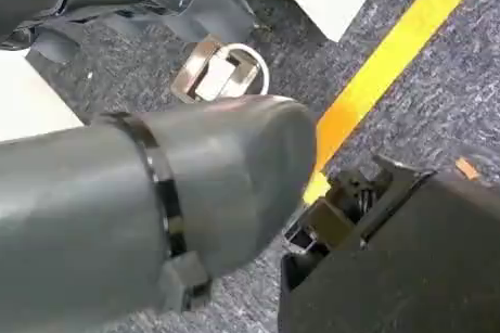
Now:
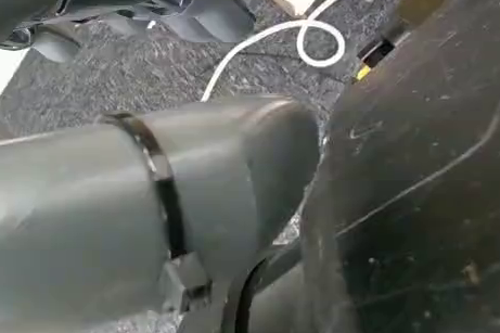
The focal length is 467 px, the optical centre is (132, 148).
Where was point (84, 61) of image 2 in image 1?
hidden
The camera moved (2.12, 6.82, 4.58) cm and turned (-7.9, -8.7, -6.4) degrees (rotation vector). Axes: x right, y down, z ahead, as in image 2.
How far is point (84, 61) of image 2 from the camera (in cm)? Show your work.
In image 1: hidden, so can't triangulate
Depth by eye ≈ 90.3 cm
